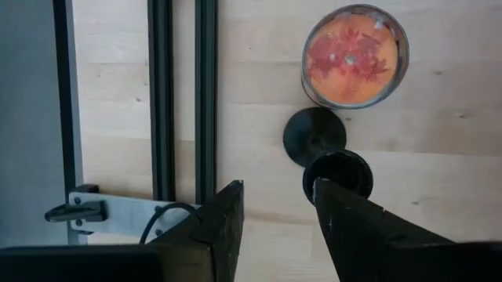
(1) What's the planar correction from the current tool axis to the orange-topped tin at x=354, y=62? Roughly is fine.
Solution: 0.07m to the right and 0.05m up
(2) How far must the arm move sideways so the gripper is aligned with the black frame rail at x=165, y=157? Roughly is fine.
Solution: 0.12m to the left
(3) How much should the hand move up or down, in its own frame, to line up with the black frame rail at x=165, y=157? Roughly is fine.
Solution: 0.06m down
